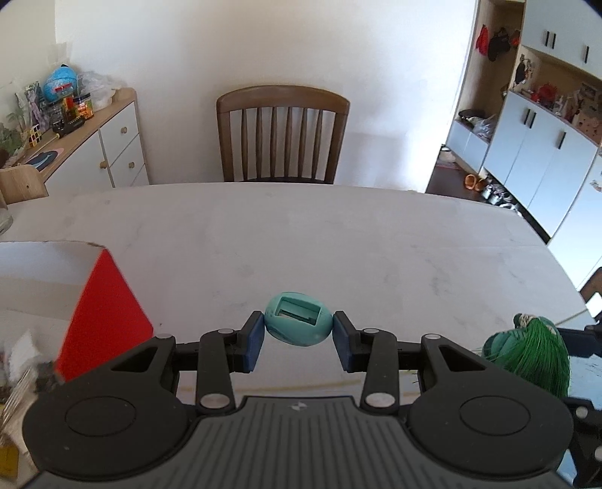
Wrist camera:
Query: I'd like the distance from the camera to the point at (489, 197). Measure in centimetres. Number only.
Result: 200.1
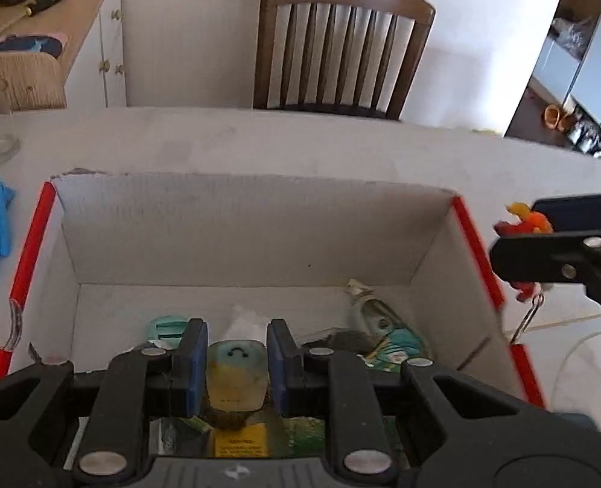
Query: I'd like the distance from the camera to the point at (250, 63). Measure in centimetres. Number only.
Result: 115.1
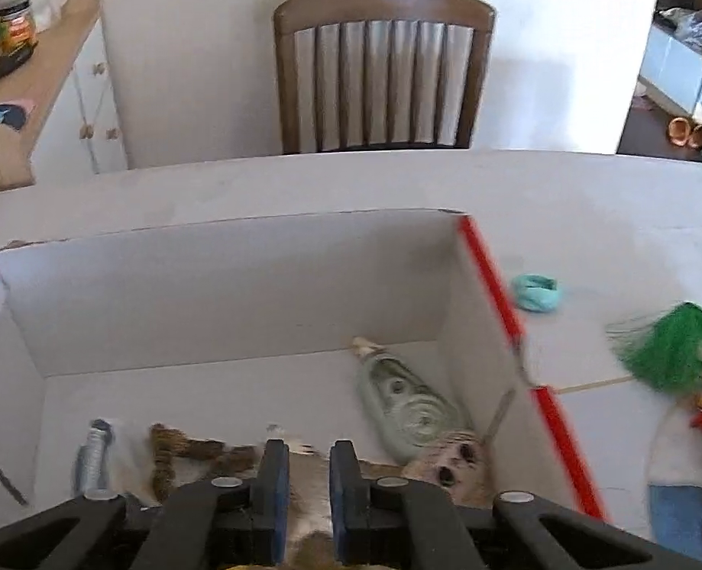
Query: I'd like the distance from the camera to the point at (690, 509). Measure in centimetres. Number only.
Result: 30.6
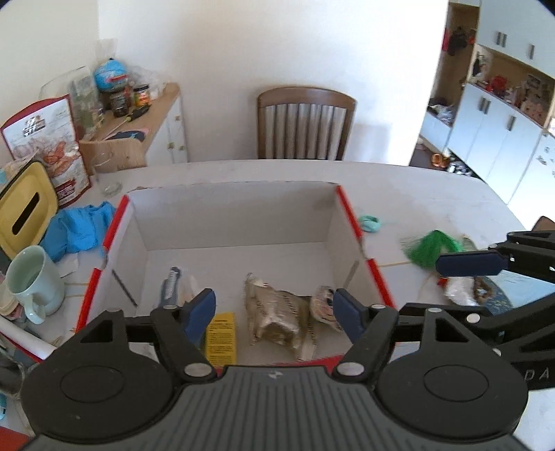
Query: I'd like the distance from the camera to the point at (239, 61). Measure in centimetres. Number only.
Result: 92.8
